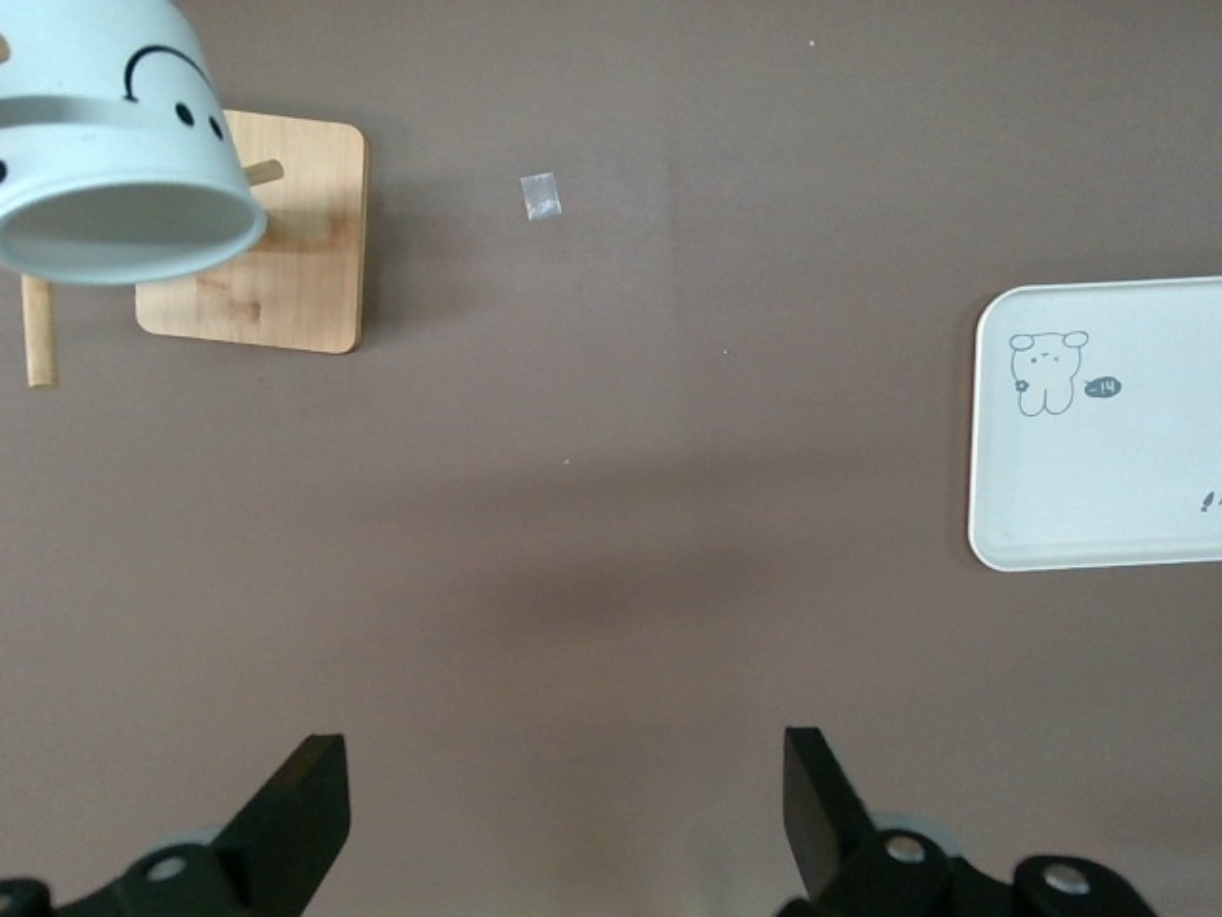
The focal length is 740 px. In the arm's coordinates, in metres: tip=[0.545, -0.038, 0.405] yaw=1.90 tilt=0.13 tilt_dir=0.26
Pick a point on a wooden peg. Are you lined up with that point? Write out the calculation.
Wooden peg: at (35, 291)
Where the gripper would land: (608, 434)
Error right in the image ≈ -0.237 m
Error up in the image ≈ 0.106 m
Image right, in the arm's axes = (cos(yaw), sin(yaw)) = (cos(1.90), sin(1.90)) = (-0.323, 0.946)
Image up, in the arm's axes = (-sin(yaw), cos(yaw)) = (-0.946, -0.323)
Move = error right × image right + error up × image up = -0.237 × (-0.323, 0.946) + 0.106 × (-0.946, -0.323) = (-0.024, -0.258) m
Goal = tip + move = (0.545, -0.038) + (-0.024, -0.258) = (0.521, -0.296) m
Distance to move = √((-0.024)² + (-0.258)²) = 0.259 m
Lined up (within 0.02 m)? 0.259 ≥ 0.02, so no
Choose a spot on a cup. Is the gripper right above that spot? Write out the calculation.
Cup: at (104, 172)
Where the gripper would land: (608, 434)
Error right in the image ≈ -0.162 m
Error up in the image ≈ 0.143 m
Image right, in the arm's axes = (cos(yaw), sin(yaw)) = (cos(1.90), sin(1.90)) = (-0.323, 0.946)
Image up, in the arm's axes = (-sin(yaw), cos(yaw)) = (-0.946, -0.323)
Move = error right × image right + error up × image up = -0.162 × (-0.323, 0.946) + 0.143 × (-0.946, -0.323) = (-0.083, -0.199) m
Goal = tip + move = (0.545, -0.038) + (-0.083, -0.199) = (0.462, -0.237) m
Distance to move = √((-0.083)² + (-0.199)²) = 0.216 m
Lined up (within 0.02 m)? 0.216 ≥ 0.02, so no
